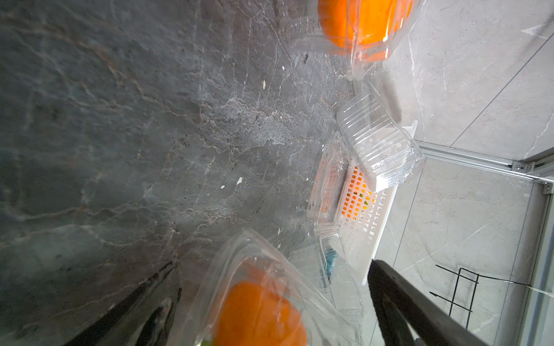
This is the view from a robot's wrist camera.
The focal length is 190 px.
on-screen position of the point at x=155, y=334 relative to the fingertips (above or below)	Below
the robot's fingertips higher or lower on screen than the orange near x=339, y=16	Lower
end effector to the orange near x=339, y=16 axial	9 centimeters
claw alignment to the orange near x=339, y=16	Right: 4 centimeters, then up: 11 centimeters
